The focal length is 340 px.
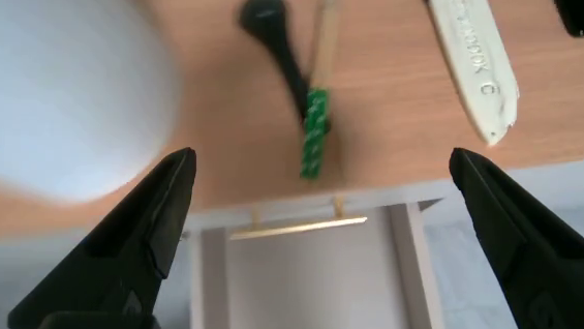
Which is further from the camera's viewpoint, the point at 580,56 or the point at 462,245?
the point at 462,245

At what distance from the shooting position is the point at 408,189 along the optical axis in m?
0.265

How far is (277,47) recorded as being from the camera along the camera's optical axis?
28.8cm

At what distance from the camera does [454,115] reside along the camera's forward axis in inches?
10.29

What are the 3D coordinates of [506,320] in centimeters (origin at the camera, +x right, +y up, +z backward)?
(56.7, -41.0, -87.0)

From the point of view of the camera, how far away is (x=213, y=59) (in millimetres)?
295

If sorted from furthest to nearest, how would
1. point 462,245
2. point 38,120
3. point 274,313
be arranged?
point 462,245, point 274,313, point 38,120

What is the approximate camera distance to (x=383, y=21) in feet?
0.991

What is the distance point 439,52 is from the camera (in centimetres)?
28.2

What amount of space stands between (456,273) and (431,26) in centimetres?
81.9

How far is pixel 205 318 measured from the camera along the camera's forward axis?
0.490 metres

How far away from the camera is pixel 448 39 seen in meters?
0.275

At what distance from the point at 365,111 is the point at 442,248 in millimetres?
805

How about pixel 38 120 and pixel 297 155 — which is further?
pixel 297 155

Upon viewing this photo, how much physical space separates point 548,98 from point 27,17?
338 millimetres

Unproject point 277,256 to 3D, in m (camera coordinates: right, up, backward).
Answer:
(-0.026, -0.174, -0.641)

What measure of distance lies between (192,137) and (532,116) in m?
0.271

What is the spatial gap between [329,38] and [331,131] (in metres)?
0.091

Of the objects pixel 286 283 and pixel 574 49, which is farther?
pixel 286 283

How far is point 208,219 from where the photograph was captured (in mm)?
281

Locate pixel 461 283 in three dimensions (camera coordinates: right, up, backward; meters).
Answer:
(0.462, -0.325, -0.904)

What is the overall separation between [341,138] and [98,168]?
0.559ft

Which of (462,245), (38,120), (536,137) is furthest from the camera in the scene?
(462,245)
